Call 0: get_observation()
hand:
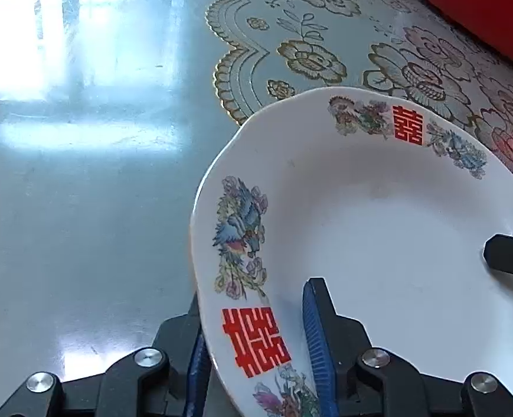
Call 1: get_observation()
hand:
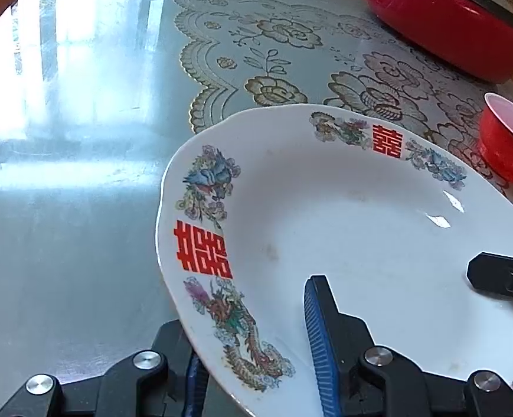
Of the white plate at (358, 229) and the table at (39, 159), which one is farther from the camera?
the table
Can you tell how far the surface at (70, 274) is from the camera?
158 mm
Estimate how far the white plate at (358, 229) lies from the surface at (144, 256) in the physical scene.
104 mm
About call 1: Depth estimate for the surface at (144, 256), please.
176 mm
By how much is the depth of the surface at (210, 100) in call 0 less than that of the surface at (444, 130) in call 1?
149 mm
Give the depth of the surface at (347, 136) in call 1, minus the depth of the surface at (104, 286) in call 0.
46 mm
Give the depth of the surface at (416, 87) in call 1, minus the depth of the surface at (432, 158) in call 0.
231 mm
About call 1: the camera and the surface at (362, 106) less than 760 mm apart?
yep
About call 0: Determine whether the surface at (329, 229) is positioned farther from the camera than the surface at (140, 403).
yep
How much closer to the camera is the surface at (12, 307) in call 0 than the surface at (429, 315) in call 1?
27 mm
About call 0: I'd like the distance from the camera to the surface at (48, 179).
150 mm
